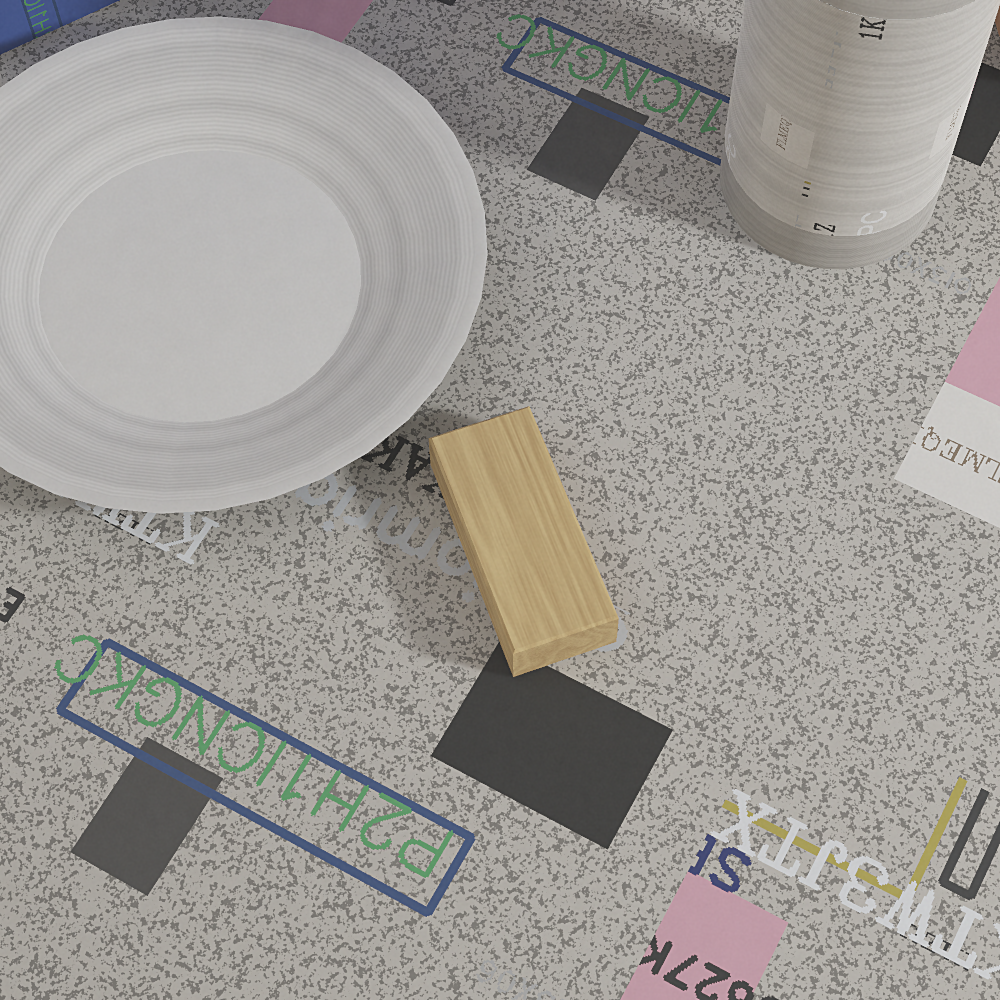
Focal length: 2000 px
In three-dimensional space, how far apart are the plate located at x=222, y=262 and the block located at x=523, y=541? -> 0.114 meters
Report the depth value at the plate located at x=222, y=262. -> 0.507 meters
Estimate depth: the block located at x=523, y=541. -> 0.459 meters
is the surface at x=430, y=297 further away than 0.7 meters from cam -> no
depth of the surface at x=825, y=98 -> 0.451 meters
What distance is the surface at x=241, y=159 from the camera at? -> 0.521 meters
Measure the surface at x=175, y=728 to the surface at x=241, y=159, straight line. -> 0.156 meters
Estimate how far the surface at x=802, y=447 lies from the surface at x=825, y=98 in the physical scene. -> 0.085 meters
